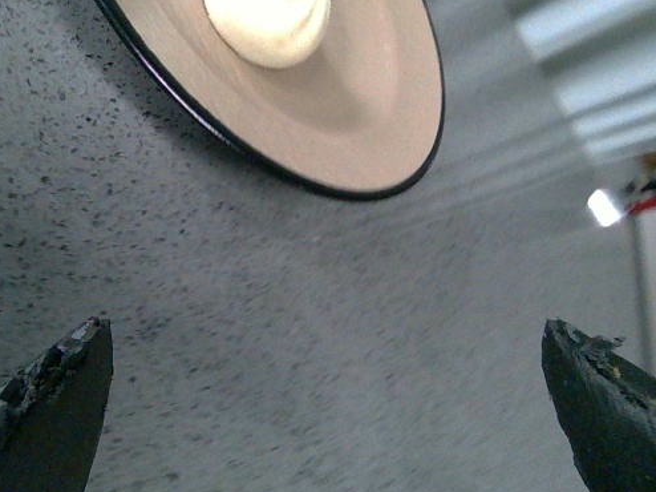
How far does the arm still need to advance before the fingertips are even with the grey-beige plate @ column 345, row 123?
roughly 15.7cm

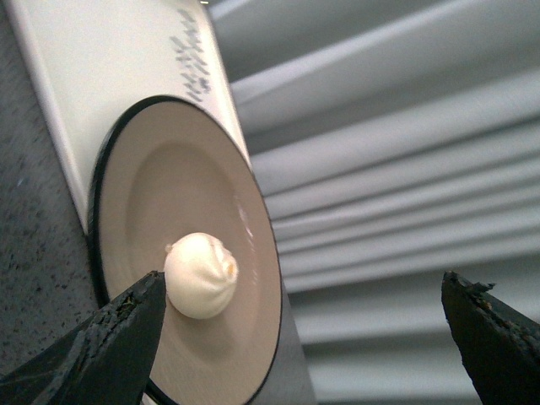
How far does the arm still need to advance before the fingertips are even with the cream-white bun?
roughly 8.8cm

